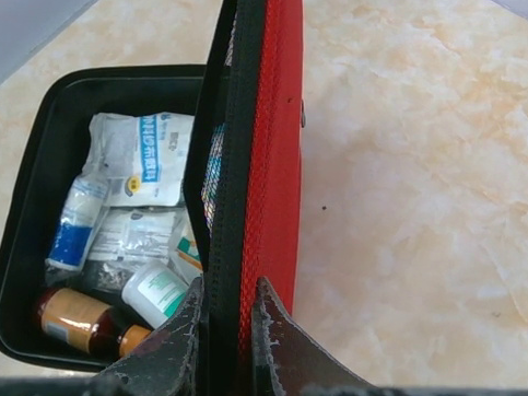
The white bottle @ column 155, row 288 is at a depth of 37.9 centimetres.
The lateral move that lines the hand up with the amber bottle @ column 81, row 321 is 12.9 centimetres to the left.
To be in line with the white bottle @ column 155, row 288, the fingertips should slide 6.9 centimetres to the left.
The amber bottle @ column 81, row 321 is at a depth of 38.0 centimetres.
